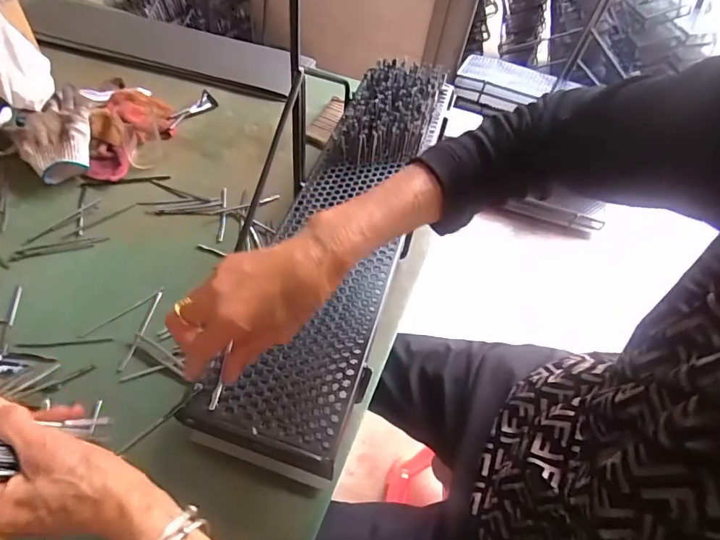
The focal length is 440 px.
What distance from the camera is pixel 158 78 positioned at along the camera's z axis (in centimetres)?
79.2

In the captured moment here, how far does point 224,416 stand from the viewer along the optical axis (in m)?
0.372

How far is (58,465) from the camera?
0.278m

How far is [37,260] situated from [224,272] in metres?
0.382

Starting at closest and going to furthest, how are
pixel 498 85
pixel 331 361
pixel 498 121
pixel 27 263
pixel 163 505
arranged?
pixel 163 505 < pixel 498 121 < pixel 331 361 < pixel 27 263 < pixel 498 85

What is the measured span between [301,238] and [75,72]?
72.4 centimetres

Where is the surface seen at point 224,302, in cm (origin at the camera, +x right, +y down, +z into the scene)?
(-9.5, 2.3, 30.5)

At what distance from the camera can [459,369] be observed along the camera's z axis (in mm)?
562

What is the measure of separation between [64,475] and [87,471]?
13 millimetres

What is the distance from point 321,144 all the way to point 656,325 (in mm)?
557

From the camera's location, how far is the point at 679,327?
0.904 ft

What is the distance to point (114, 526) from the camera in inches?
10.76

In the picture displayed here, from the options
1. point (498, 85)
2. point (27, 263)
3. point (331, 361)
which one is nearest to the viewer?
point (331, 361)

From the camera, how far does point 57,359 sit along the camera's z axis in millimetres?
468

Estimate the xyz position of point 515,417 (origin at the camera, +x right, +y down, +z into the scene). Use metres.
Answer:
(0.159, 0.152, 0.467)

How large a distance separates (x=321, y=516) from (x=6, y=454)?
0.259m

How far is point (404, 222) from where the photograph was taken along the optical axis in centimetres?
34.7

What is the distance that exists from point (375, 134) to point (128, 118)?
0.394m

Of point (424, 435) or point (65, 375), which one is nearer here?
point (65, 375)

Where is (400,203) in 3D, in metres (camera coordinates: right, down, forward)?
(0.030, -0.052, 0.343)

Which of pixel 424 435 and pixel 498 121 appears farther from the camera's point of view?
pixel 424 435

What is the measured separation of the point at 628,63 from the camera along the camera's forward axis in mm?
1737

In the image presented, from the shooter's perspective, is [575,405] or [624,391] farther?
[575,405]
